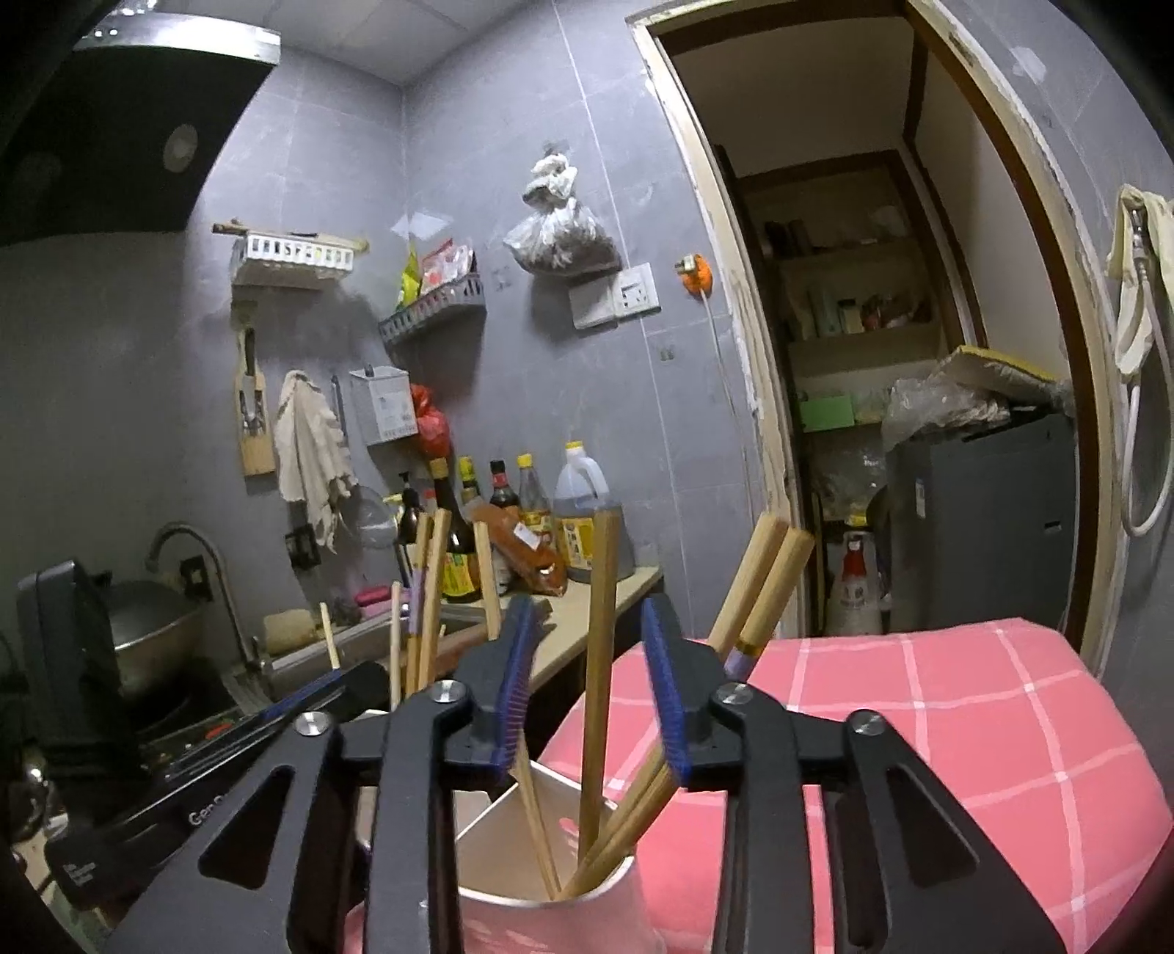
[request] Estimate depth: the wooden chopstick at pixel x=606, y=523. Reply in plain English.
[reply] Around 13.5 cm.
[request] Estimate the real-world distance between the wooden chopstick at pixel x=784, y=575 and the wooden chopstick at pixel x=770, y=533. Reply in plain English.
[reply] Approximately 1.3 cm.
